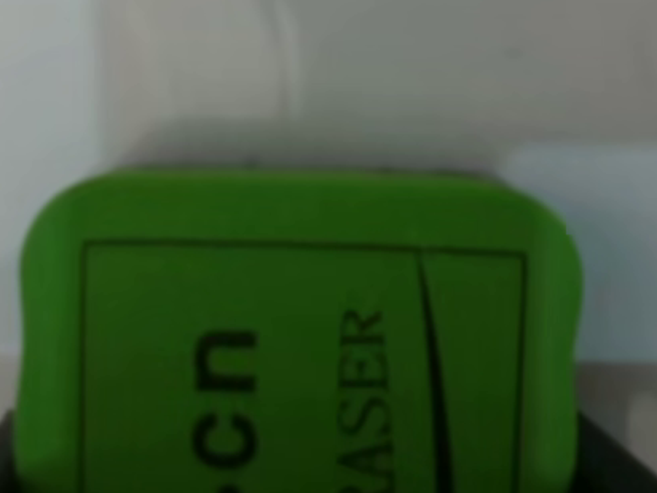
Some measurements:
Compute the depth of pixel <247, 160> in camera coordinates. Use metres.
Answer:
Maybe 0.128 m.
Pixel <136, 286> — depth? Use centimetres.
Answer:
The depth is 9.4 cm.
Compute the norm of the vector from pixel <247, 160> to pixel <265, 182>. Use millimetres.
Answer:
It comes to 34 mm.
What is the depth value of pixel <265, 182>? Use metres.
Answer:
Somewhere near 0.095 m.
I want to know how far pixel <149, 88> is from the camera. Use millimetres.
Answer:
125 mm.
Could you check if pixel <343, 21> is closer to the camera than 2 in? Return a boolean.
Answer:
false
